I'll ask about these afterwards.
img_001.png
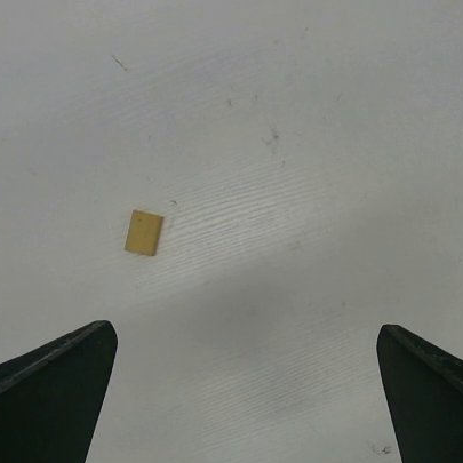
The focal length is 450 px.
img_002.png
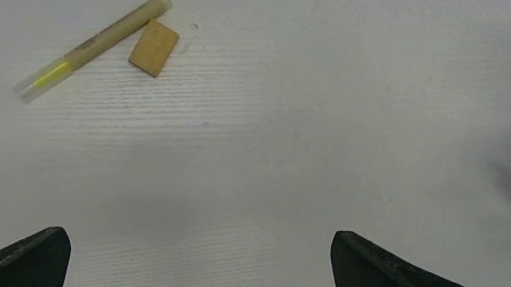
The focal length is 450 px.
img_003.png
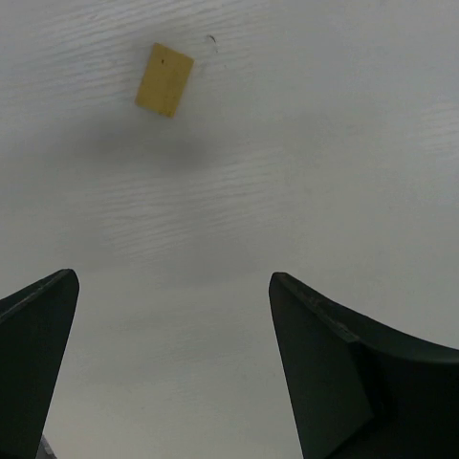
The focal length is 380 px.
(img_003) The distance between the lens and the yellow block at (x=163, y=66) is 19.6 cm.
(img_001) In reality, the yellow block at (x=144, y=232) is 2.4 cm wide.
